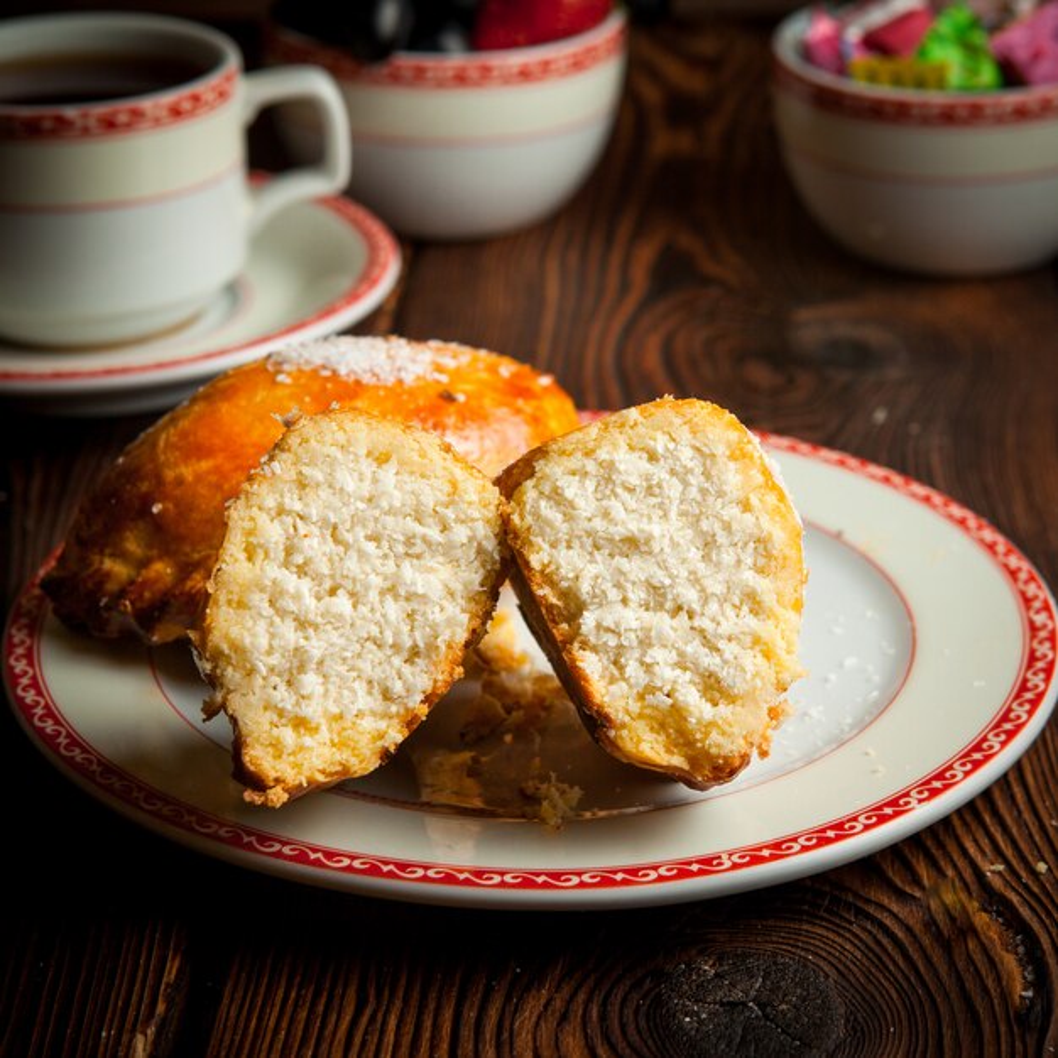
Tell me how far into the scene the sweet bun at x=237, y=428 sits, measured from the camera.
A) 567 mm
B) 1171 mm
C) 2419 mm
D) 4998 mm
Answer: A
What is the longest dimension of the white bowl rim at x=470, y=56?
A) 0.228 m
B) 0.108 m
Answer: B
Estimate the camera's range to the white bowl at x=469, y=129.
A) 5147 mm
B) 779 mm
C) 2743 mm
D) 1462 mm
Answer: B
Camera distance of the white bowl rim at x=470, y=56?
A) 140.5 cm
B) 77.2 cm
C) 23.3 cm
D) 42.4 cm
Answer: B
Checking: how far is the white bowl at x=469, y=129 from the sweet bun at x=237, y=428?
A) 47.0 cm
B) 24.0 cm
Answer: B
